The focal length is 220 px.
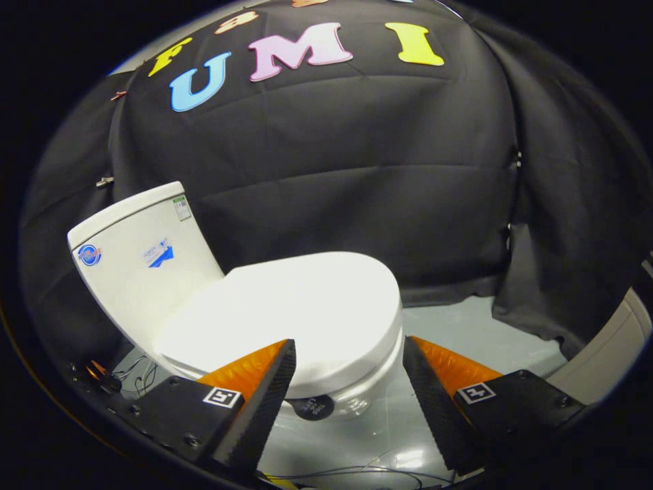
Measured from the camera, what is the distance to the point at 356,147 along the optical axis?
25.60 inches

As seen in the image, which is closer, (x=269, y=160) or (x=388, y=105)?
(x=388, y=105)

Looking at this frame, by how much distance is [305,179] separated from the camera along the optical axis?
28.31 inches

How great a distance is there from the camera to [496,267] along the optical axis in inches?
31.23

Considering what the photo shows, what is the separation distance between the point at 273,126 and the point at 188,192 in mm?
461

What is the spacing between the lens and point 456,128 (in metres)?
0.56

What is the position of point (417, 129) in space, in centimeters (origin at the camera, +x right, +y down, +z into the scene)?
(28.2, -43.7, 59.1)

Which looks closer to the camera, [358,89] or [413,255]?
[358,89]

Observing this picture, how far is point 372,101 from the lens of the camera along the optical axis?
22.20 inches

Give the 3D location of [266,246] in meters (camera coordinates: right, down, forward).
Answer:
(-0.233, 0.003, 0.849)

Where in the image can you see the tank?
(139,261)

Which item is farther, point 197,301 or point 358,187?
point 358,187

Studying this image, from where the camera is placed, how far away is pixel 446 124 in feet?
1.84

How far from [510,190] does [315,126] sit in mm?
771

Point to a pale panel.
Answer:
[616, 346]

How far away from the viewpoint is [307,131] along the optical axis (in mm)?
639

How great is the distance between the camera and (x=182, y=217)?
0.49 meters

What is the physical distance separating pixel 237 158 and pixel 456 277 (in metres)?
1.03

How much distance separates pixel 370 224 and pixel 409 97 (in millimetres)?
538
